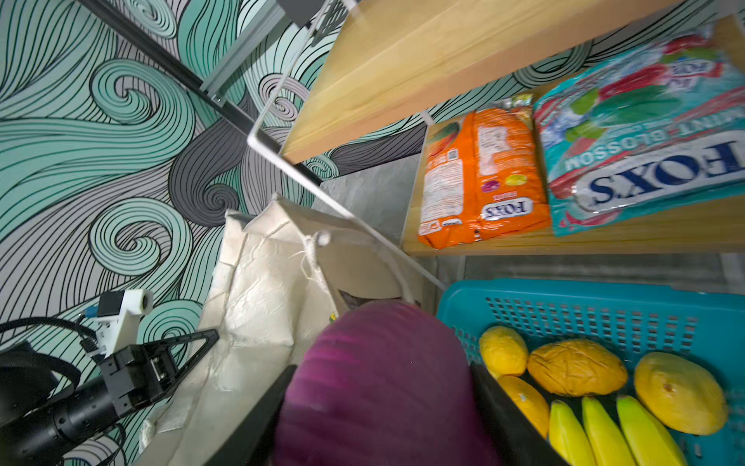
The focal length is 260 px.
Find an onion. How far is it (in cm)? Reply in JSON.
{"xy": [378, 405], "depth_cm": 6.2}
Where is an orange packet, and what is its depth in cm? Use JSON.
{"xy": [485, 196], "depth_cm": 25.6}
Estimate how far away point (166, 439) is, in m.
0.284
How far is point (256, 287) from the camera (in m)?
0.381
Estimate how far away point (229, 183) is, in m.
0.740
